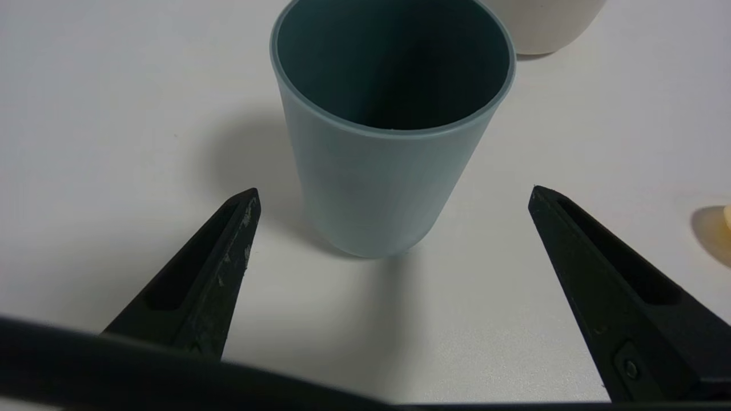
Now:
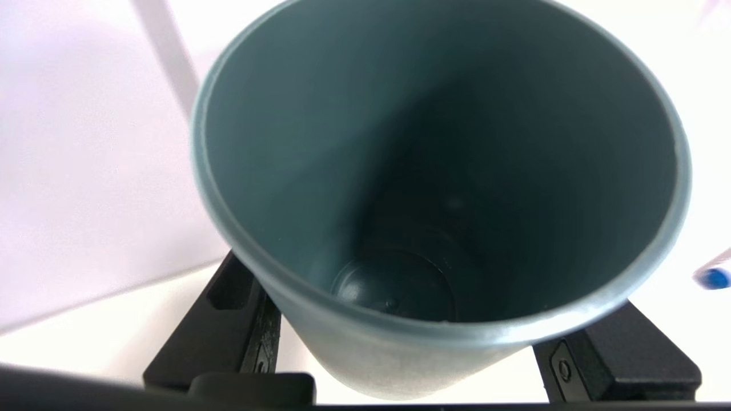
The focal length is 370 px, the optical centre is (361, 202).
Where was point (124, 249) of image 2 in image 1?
out of view
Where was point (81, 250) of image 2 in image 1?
out of view
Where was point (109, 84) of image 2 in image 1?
out of view
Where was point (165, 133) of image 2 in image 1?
out of view
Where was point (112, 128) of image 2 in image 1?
out of view
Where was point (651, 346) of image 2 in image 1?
on the gripper
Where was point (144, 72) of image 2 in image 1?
out of view
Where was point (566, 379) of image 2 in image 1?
on the gripper
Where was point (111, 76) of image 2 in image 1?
out of view
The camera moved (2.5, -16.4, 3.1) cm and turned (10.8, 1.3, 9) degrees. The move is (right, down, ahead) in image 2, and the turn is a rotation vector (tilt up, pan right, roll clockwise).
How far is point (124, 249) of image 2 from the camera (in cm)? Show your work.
Match in image 1: out of view, so can't triangulate
Estimated depth ≈ 26.6 cm
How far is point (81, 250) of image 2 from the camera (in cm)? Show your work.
Match in image 1: out of view, so can't triangulate
Estimated depth ≈ 25.5 cm
